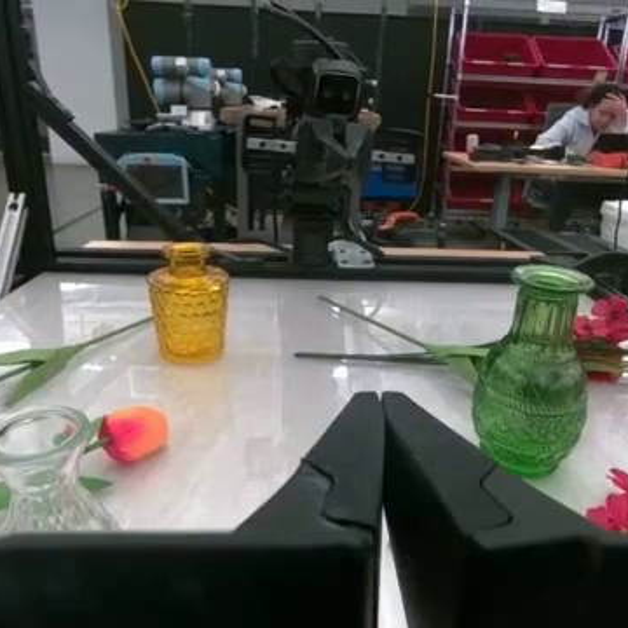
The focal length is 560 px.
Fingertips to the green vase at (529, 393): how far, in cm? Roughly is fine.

I estimate 27 centimeters.

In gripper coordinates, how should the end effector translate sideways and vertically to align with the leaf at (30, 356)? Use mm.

Move the gripper 258 millimeters to the left and 138 millimeters down.

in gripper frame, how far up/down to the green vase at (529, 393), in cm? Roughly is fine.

You'd move 11 centimeters down.

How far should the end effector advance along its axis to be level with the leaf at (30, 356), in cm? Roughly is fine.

About 32 centimeters, forward only.

